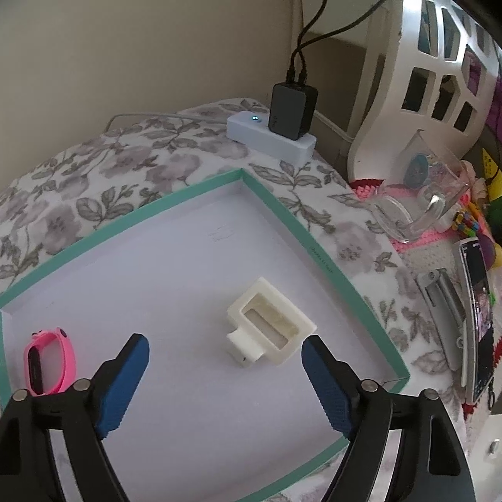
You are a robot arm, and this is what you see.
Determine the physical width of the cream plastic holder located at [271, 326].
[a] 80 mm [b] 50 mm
b
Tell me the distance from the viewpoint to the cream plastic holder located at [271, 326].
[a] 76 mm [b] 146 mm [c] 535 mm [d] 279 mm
b
